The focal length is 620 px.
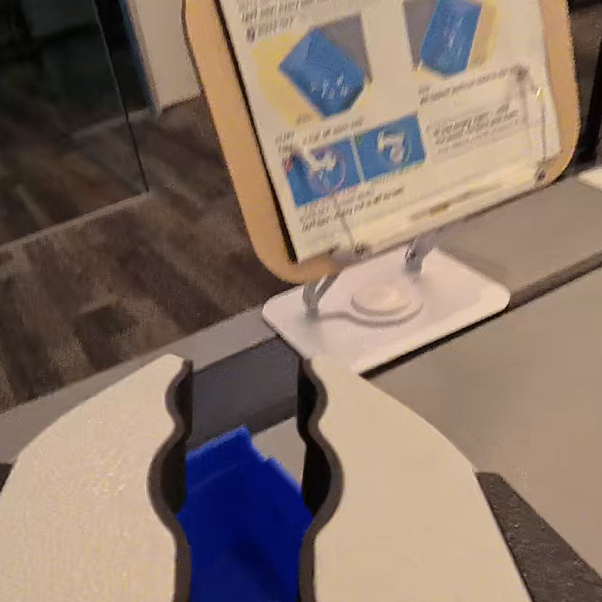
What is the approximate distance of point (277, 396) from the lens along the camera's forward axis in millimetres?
577

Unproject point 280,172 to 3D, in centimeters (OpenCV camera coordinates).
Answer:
(-1.9, -9.0, 48.8)

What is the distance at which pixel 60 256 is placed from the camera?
100.98 inches

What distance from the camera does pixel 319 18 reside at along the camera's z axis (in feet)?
1.620

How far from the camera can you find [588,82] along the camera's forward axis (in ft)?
11.589

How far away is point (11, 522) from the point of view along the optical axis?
0.252 ft

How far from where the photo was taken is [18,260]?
2574 millimetres

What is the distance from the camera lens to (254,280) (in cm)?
221.2

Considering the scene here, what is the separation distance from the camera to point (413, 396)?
1.843ft

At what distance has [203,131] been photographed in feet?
12.089
